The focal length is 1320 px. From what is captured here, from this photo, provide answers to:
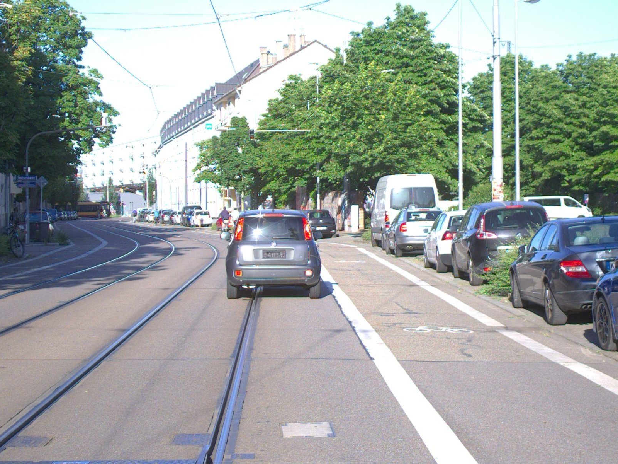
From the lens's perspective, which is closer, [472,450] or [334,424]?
[472,450]

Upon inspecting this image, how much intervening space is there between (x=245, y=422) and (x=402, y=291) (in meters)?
15.9

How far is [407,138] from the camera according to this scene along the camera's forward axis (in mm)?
54844

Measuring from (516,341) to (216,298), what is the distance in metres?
8.00

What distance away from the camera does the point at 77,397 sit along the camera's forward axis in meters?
11.2

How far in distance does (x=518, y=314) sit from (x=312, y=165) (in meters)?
55.8

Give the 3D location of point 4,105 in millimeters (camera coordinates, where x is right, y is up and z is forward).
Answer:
(-9721, 3992, 42074)

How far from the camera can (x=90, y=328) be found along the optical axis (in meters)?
17.5

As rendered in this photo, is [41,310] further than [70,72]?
No

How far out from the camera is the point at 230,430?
9.62 meters

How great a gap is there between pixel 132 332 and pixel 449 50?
5138cm

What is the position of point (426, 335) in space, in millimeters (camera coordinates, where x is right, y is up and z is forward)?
(1501, -1307, 16938)

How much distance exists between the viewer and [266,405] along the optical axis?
10575 millimetres

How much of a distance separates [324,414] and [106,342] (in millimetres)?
6007

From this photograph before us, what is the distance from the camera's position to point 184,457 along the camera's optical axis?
27.5ft

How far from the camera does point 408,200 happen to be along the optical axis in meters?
45.4

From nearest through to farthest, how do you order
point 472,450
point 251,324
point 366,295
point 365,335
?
point 472,450, point 365,335, point 251,324, point 366,295

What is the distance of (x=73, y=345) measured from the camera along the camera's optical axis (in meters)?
15.2

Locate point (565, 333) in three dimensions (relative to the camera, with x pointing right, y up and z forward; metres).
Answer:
(3.39, -1.33, 17.58)

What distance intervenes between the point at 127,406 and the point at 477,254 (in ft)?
55.7

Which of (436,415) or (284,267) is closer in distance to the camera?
(436,415)

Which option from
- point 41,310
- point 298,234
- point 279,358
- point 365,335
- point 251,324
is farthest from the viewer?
point 298,234

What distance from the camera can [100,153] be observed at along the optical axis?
77.3m
